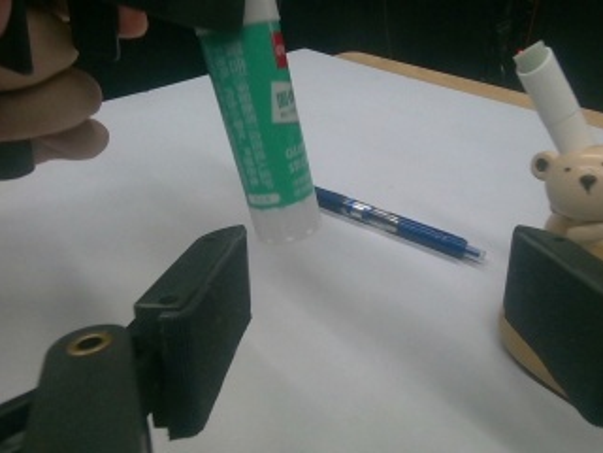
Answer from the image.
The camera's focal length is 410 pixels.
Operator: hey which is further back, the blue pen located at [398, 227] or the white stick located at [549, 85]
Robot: It would be the blue pen.
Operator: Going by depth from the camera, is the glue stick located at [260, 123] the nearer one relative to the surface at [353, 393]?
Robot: yes
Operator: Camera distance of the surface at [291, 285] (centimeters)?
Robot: The depth is 22.8 cm.
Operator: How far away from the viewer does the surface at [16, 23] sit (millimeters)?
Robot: Somewhere near 128 mm.
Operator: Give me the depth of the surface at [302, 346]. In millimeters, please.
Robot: Maybe 195 mm.
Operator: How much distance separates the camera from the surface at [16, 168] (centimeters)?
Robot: I'd say 18.4 cm.
